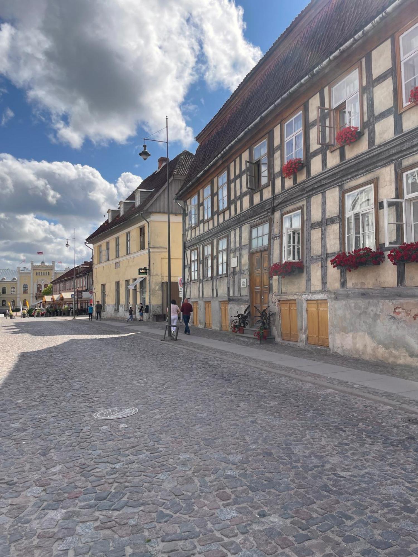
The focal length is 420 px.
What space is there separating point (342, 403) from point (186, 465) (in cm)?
355

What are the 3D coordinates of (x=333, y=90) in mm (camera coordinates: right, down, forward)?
(3603, -5451, 12258)

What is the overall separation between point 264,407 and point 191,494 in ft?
10.1

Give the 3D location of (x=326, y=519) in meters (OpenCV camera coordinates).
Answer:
(0.88, 1.82, 3.20)

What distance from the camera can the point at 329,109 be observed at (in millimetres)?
11875

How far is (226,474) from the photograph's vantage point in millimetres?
3994

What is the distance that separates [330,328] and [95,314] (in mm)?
33392

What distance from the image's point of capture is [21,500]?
355 cm

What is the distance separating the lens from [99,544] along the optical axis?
289 centimetres

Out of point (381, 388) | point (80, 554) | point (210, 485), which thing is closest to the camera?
point (80, 554)

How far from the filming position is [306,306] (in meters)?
13.2

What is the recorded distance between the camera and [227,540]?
115 inches

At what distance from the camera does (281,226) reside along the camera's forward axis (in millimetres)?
14867

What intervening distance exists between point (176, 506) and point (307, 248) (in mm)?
10751

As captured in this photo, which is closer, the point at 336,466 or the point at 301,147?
the point at 336,466

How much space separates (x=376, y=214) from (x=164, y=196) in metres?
22.6

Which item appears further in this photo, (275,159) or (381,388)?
(275,159)

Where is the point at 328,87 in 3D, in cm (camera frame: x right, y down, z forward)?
(350, -561, 1242)

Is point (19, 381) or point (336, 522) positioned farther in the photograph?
point (19, 381)

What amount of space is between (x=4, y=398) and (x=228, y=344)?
29.7 feet

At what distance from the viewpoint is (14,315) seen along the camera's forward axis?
60.1 m

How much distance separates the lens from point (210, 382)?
841 centimetres

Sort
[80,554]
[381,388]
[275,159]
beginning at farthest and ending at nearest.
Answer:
[275,159]
[381,388]
[80,554]
